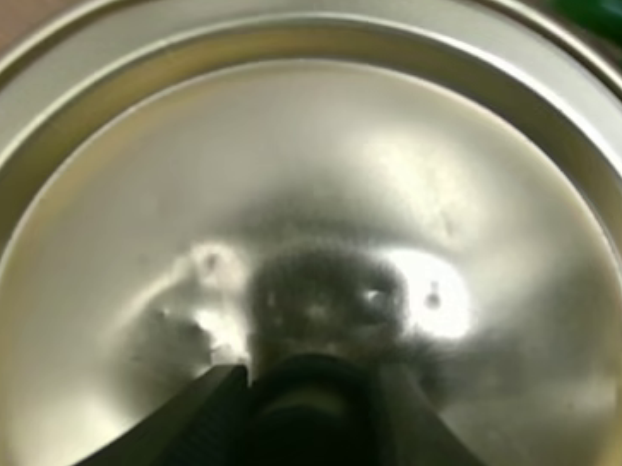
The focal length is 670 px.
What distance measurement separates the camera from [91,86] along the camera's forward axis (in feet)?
0.430

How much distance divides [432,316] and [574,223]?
0.035 metres

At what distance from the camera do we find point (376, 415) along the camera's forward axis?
4.09 inches

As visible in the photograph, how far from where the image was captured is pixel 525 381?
0.136 meters

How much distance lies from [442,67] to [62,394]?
101mm

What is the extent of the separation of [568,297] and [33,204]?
110 mm

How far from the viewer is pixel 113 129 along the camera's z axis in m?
0.137

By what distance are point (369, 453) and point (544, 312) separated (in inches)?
1.98

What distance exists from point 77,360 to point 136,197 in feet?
0.116

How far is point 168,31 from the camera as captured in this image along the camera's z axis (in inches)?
5.04

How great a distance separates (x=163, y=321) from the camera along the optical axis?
0.139 metres

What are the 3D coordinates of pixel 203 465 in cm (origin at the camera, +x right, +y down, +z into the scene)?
(-1.6, 3.4, 10.0)

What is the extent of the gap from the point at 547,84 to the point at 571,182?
0.021 metres

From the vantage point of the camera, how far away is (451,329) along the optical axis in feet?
0.446

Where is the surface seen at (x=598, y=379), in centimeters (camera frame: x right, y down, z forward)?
(6.0, 3.1, 13.5)

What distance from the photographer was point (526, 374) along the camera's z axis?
0.136 meters

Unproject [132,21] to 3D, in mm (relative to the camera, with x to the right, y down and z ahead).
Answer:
(-33, -40, 128)

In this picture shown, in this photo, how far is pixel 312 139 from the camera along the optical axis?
0.134 m
